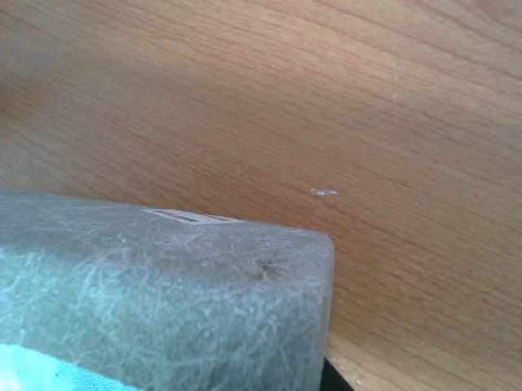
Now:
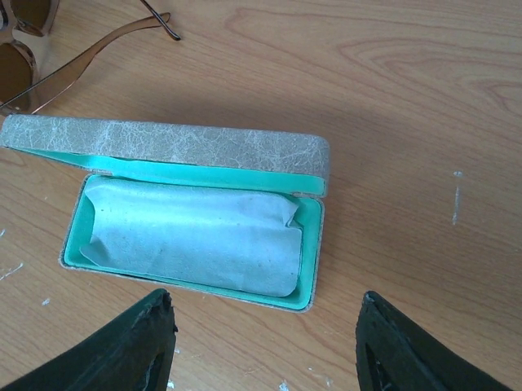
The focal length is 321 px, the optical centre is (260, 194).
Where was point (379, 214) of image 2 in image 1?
[450, 300]
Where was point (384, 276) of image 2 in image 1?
out of view
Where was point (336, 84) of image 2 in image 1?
[379, 48]
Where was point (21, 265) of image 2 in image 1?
out of view
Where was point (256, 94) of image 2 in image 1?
[238, 68]
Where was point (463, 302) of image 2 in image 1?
out of view
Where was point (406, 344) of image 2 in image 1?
on the gripper
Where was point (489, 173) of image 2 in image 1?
out of view
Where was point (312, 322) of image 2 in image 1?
out of view
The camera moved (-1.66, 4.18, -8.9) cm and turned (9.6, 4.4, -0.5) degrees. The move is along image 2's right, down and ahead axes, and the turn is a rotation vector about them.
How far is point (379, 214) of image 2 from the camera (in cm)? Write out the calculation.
Same point in image 1: (450, 300)
Lens distortion: small
Without the rotation = (450, 300) rotated by (-9.6, -4.4, 0.5) degrees = (429, 359)
Shift in y = 359 - 214 = 145 px
Pixels from centre = 359 - 194 = 165 px
Depth = (focal length * move down - pixels from centre * move ahead) / shift = (321 * 4.18 - 165 * (-8.9)) / 145 = (1341.78 - (-1468.5)) / 145 = 2810.28 / 145 = 19.4 cm
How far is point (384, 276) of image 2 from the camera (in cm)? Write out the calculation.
Same point in image 1: out of view, so can't triangulate
Estimated depth ≈ 18.3 cm
